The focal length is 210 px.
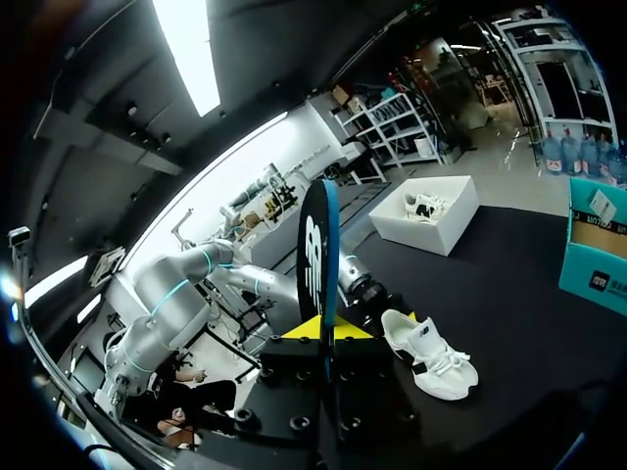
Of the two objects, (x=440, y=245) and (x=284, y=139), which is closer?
(x=440, y=245)

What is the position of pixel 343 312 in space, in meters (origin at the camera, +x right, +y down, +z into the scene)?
(0.055, 0.260, 0.713)

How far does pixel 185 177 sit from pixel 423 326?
5.126 meters

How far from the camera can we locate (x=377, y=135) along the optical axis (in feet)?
13.926

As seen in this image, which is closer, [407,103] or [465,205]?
[465,205]

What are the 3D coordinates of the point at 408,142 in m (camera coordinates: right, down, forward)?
(1.742, -2.150, 3.886)

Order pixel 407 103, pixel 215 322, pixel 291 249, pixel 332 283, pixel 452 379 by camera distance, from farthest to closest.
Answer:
pixel 215 322, pixel 407 103, pixel 291 249, pixel 452 379, pixel 332 283

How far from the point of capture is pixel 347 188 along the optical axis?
6.733ft

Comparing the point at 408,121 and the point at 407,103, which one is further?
the point at 408,121

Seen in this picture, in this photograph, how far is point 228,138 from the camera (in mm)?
3910

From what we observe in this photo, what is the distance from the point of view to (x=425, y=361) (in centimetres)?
33.3

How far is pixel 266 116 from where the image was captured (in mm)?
4081

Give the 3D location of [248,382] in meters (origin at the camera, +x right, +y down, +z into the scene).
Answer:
(-0.856, 1.519, 1.706)

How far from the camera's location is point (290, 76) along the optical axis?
12.484ft

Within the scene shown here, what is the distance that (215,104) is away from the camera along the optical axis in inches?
66.64

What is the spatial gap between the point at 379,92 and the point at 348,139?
141.6 centimetres

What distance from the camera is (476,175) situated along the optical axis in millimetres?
2159

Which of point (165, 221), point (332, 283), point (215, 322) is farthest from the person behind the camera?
point (165, 221)

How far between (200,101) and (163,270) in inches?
81.54

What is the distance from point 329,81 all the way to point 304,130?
4.945 ft

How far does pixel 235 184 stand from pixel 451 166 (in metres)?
4.336

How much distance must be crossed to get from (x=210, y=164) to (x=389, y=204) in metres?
4.455

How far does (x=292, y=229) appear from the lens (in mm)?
2051
